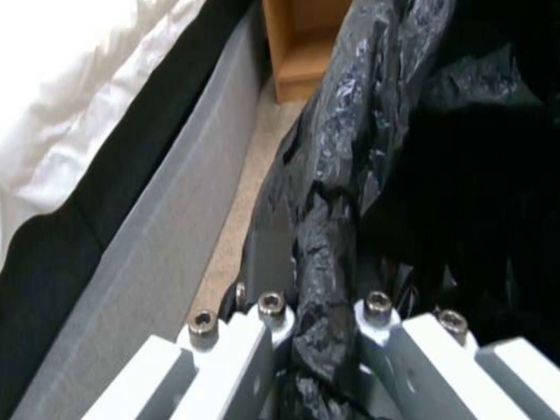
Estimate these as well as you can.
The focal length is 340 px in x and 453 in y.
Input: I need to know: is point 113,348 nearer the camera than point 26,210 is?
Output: no
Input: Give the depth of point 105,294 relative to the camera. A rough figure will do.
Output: ~0.46m
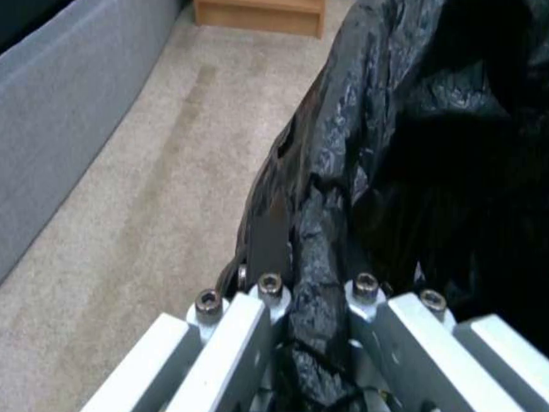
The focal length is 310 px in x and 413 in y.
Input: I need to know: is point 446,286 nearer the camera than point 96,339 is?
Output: yes
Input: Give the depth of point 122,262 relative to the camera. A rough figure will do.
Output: ~0.47m
